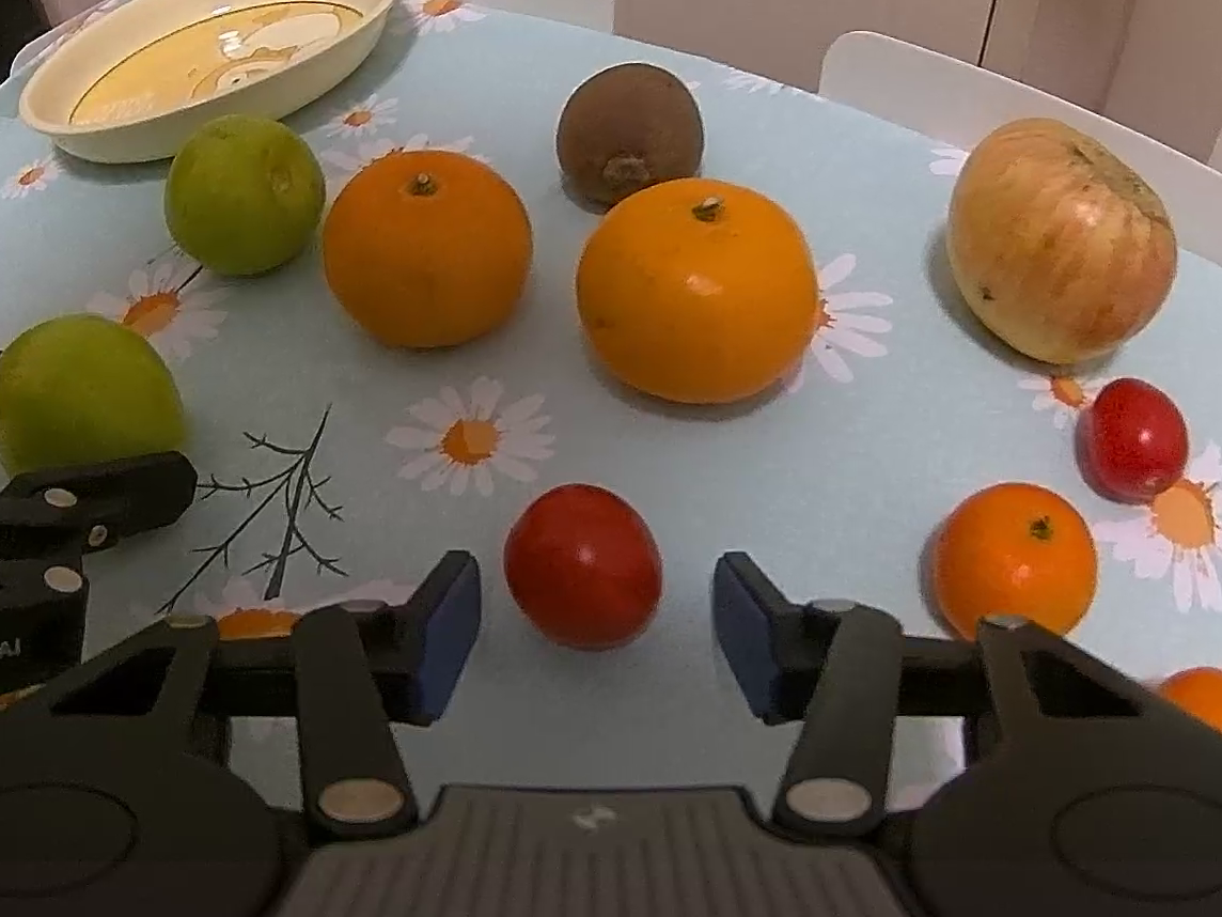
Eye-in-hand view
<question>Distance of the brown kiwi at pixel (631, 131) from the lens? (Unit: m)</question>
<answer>0.243 m</answer>
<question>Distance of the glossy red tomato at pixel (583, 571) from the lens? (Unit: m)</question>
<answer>0.148 m</answer>
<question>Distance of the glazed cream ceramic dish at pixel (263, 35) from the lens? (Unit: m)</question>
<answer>0.370 m</answer>
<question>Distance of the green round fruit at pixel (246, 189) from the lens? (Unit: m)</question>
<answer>0.217 m</answer>
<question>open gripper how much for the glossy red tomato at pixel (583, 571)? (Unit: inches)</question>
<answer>1.3 in</answer>
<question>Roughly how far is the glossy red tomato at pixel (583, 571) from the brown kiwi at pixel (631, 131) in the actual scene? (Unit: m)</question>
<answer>0.149 m</answer>
